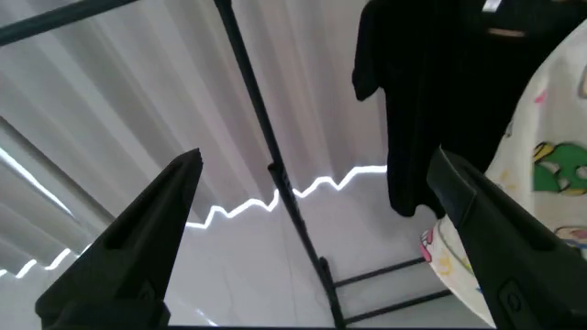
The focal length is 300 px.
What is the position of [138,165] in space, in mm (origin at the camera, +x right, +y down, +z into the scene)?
(-678, -10, 1321)

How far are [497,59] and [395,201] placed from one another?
0.506 meters

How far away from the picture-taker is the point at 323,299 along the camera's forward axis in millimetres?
1186

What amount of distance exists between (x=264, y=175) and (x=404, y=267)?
739 millimetres

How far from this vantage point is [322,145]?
55.14 inches

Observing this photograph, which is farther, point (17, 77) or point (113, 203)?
point (113, 203)

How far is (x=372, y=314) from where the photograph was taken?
3.657ft

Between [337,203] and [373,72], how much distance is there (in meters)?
0.852

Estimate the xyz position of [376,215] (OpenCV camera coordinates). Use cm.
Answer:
(38.8, 22.0, 136.4)

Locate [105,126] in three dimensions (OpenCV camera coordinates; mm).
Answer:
(-734, -166, 1179)

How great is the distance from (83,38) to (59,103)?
28.0 centimetres

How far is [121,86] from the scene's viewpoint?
1.094 meters

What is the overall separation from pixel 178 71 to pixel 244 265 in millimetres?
866

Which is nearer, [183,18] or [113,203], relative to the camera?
[183,18]

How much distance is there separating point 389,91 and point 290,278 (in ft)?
2.932

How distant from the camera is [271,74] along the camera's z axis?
45.38 inches

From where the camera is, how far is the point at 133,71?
1.065 meters

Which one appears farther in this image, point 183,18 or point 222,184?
point 222,184

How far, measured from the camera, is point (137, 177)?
136.5 cm

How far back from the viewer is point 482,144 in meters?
0.635

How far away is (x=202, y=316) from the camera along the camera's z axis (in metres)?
1.244
